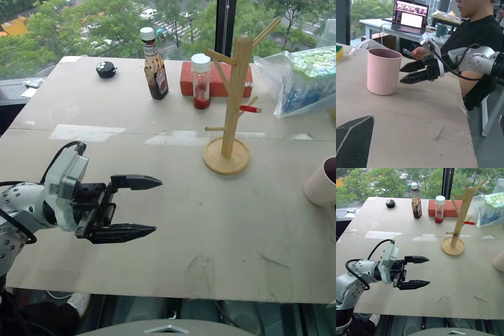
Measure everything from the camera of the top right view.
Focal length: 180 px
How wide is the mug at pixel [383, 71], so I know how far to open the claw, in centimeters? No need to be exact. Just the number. 7
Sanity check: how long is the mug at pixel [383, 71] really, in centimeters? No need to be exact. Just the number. 12
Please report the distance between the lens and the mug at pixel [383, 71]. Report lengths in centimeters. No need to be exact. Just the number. 41
